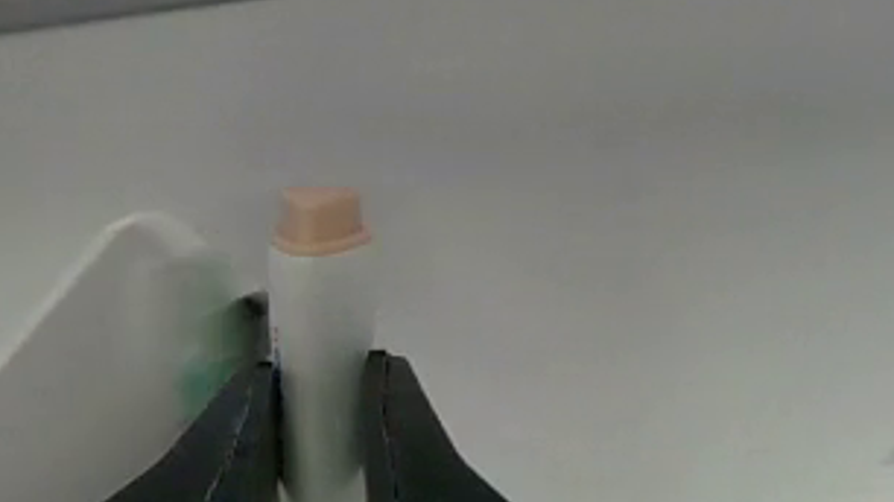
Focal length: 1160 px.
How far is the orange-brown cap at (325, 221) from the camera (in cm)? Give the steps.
Physical span ≈ 1.1 cm
Edge pixels: (279, 221), (363, 221)
Span in pixels = 363 - 279 = 84 px
Distance from the camera = focal length * physical span / span in pixels = 1160 * 1.1 / 84 = 15.2 cm
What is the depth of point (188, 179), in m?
0.464
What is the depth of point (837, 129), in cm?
36.5
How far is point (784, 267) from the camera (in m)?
0.351
